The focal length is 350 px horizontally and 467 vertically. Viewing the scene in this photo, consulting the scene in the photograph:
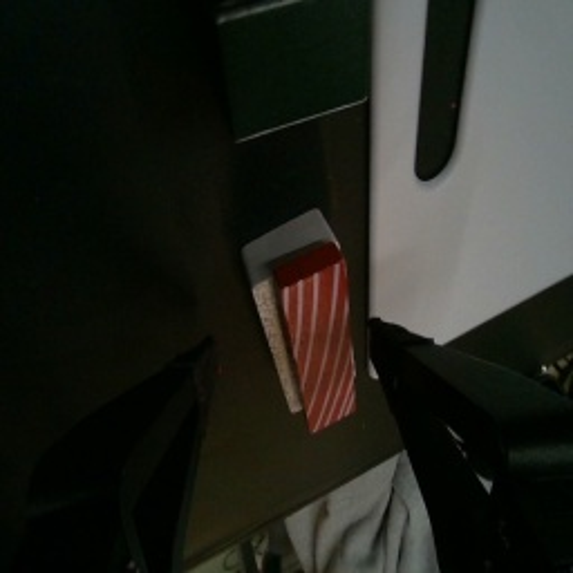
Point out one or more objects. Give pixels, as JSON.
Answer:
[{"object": "white board", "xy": [504, 157]}, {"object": "salmon sushi", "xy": [316, 341]}]

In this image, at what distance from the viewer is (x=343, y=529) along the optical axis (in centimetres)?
48.8

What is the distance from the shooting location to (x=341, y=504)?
19.07 inches

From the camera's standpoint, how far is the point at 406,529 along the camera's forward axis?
47.8 centimetres

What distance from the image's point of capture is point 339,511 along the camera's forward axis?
486 millimetres

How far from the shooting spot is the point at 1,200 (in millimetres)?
114

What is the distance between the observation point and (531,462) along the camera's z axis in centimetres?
7.1
